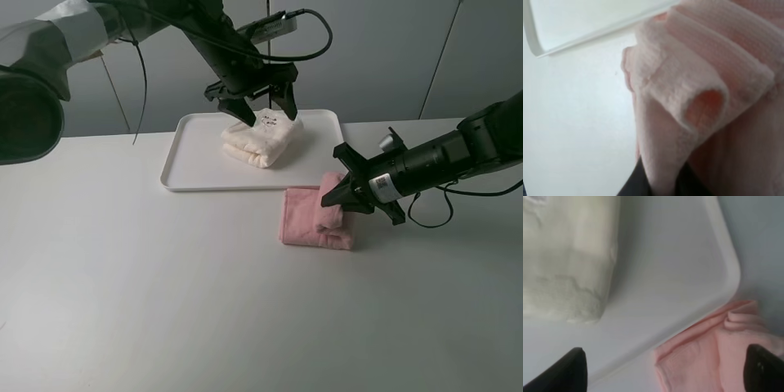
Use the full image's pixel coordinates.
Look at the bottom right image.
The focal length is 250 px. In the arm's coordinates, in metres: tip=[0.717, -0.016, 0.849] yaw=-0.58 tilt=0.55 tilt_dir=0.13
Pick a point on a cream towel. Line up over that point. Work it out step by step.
Cream towel: at (568, 257)
Spot straight below the gripper: (607, 322)
Gap right in the picture: about -0.038 m
Gap up in the picture: about 0.052 m
Picture right, in the arm's axes = (cos(yaw), sin(yaw)) = (cos(-0.58), sin(-0.58)) = (0.836, -0.548)
Picture up, in the arm's axes = (-sin(yaw), cos(yaw)) = (0.548, 0.836)
Move = gap right * picture right + gap up * picture up = -0.038 * (0.836, -0.548) + 0.052 * (0.548, 0.836) = (-0.003, 0.064) m
New position = tip + move = (0.717, -0.016) + (-0.003, 0.064) = (0.714, 0.048) m
Distance to move = sqrt((-0.003)^2 + 0.064^2) = 0.064 m
Lined up before moving (within 0.02 m)? 0.064 >= 0.02, so no
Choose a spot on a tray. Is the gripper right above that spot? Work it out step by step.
Tray: at (685, 278)
Spot straight below the gripper: (607, 322)
Gap right in the picture: about 0.079 m
Gap up in the picture: about 0.041 m
Picture right, in the arm's axes = (cos(yaw), sin(yaw)) = (cos(-0.58), sin(-0.58)) = (0.836, -0.548)
Picture up, in the arm's axes = (-sin(yaw), cos(yaw)) = (0.548, 0.836)
Move = gap right * picture right + gap up * picture up = 0.079 * (0.836, -0.548) + 0.041 * (0.548, 0.836) = (0.089, -0.009) m
New position = tip + move = (0.717, -0.016) + (0.089, -0.009) = (0.806, -0.025) m
Distance to move = sqrt(0.089^2 + (-0.009)^2) = 0.089 m
Lined up (within 0.02 m)? 0.089 >= 0.02, so no
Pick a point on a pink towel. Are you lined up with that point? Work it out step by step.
Pink towel: at (706, 351)
Spot straight below the gripper: (607, 322)
Gap right in the picture: about 0.104 m
Gap up in the picture: about -0.037 m
Picture right, in the arm's axes = (cos(yaw), sin(yaw)) = (cos(-0.58), sin(-0.58)) = (0.836, -0.548)
Picture up, in the arm's axes = (-sin(yaw), cos(yaw)) = (0.548, 0.836)
Move = gap right * picture right + gap up * picture up = 0.104 * (0.836, -0.548) + (-0.037) * (0.548, 0.836) = (0.067, -0.088) m
New position = tip + move = (0.717, -0.016) + (0.067, -0.088) = (0.784, -0.104) m
Distance to move = sqrt(0.067^2 + (-0.088)^2) = 0.111 m
Lined up (within 0.02 m)? 0.111 >= 0.02, so no
